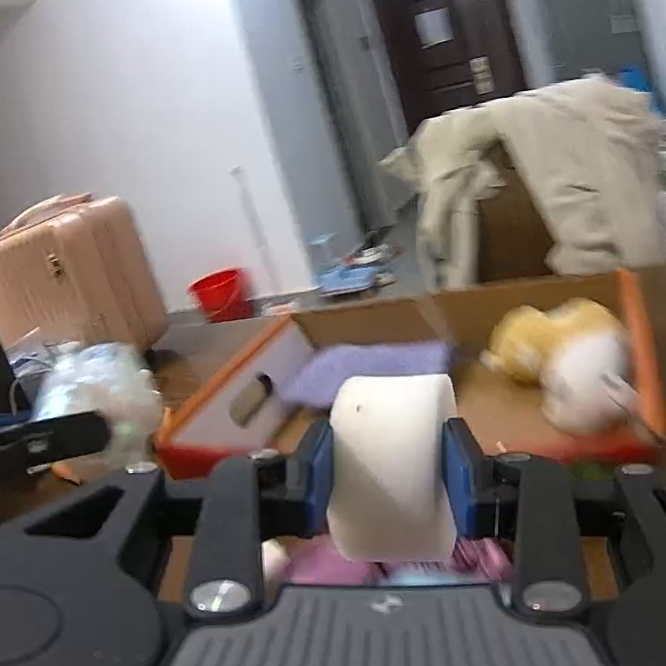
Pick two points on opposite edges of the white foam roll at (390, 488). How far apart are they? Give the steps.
True size ≈ 4.8 cm
Edge pixels: (390, 377), (391, 562)
Size in pixels = √((391 - 390)² + (562 - 377)²) = 185 px
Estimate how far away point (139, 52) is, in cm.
278.0
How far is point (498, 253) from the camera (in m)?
1.17
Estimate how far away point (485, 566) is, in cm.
25.7
